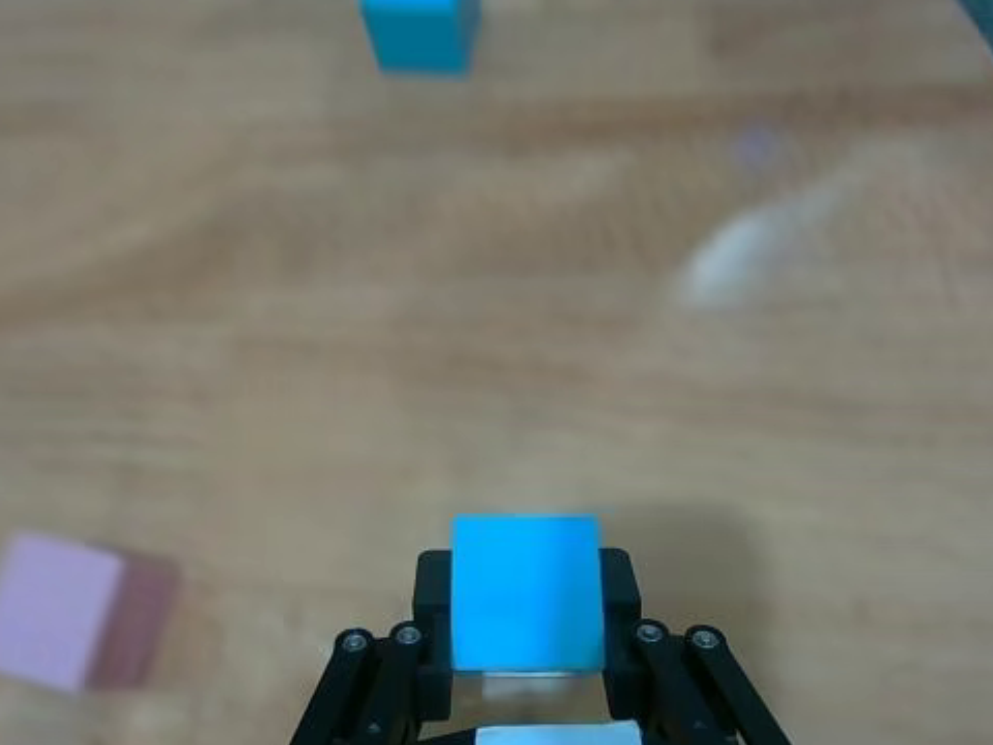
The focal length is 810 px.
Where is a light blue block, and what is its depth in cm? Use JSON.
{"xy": [526, 574], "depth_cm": 15.8}
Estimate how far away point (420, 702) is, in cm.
14.3
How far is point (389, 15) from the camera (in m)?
0.25
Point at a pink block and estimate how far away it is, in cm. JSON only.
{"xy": [71, 621], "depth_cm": 18.3}
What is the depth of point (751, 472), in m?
0.21
